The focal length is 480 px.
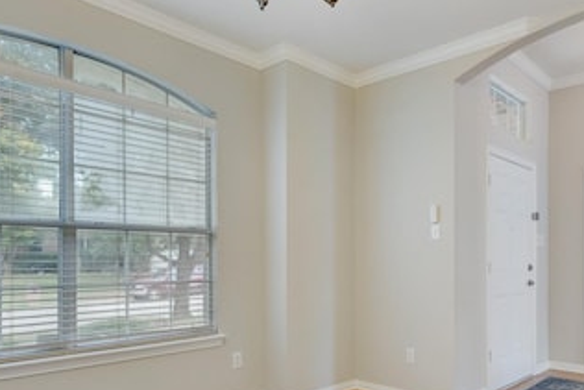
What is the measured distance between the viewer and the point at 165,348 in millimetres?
3344

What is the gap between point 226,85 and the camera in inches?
154

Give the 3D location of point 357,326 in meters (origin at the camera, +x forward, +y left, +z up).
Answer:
(4.04, -0.59, -1.17)

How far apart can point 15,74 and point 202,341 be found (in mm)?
1913

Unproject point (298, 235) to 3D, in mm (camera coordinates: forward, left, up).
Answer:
(3790, -84, -339)

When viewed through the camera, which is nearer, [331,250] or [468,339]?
[468,339]

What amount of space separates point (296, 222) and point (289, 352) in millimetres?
1006

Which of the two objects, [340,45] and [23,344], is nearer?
[23,344]

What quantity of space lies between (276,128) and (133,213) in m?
1.24

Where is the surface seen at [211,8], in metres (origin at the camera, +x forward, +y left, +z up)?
(3.43, 0.46, 1.16)

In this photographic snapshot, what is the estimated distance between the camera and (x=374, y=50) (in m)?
3.83

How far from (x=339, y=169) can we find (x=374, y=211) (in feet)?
1.54

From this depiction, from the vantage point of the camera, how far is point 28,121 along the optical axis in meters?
3.07

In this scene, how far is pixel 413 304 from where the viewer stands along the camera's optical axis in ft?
11.9

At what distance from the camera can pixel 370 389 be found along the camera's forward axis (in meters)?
3.84

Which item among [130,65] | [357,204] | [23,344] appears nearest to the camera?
[23,344]

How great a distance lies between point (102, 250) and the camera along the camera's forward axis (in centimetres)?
325

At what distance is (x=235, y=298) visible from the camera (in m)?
3.75

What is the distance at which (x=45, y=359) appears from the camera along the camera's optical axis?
290 cm

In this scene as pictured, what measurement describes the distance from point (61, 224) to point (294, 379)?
1880mm

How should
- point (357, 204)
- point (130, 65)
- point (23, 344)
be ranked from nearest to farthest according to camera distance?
point (23, 344)
point (130, 65)
point (357, 204)

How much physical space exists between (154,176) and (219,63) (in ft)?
3.32

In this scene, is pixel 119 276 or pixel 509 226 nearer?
pixel 119 276
